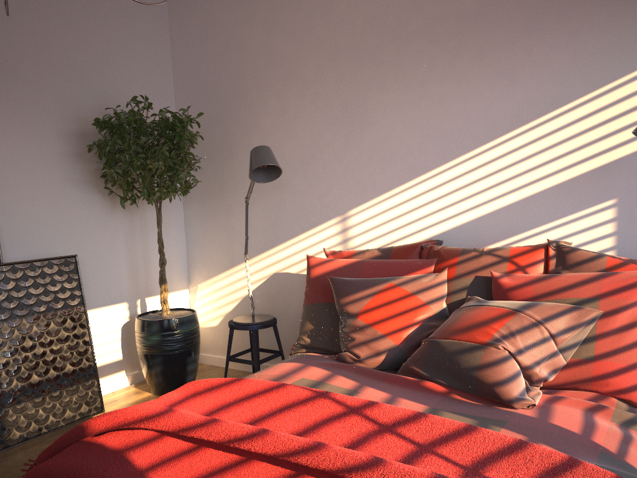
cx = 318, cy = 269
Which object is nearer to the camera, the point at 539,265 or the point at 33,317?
the point at 539,265

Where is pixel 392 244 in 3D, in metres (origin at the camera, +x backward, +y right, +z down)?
(-3.44, 0.46, -0.16)

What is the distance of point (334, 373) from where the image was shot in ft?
7.77

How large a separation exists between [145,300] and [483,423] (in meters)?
2.99

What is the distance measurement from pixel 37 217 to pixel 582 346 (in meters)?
3.14

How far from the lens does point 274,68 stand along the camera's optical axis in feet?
12.3

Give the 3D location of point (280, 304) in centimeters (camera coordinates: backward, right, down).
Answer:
(-399, -27, 25)

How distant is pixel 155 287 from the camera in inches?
166

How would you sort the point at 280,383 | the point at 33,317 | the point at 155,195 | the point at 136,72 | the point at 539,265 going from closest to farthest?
the point at 280,383 → the point at 539,265 → the point at 33,317 → the point at 155,195 → the point at 136,72

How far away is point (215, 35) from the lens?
401cm

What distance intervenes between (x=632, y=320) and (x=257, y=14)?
3.02 metres

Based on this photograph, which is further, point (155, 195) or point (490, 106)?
point (155, 195)

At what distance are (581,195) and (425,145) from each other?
0.90m

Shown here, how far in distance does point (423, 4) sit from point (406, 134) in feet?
2.37

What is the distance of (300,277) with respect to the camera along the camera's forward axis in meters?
3.86

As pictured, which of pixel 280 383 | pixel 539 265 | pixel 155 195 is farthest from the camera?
pixel 155 195

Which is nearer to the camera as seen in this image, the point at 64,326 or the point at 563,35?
the point at 563,35

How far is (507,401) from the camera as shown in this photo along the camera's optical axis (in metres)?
1.96

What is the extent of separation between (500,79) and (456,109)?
0.27 metres

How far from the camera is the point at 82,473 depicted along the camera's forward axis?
1.66 meters

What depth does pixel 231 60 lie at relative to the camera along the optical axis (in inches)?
156

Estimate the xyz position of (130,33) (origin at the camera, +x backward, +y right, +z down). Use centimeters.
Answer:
(-397, -135, -170)

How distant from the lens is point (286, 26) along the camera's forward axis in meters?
3.66
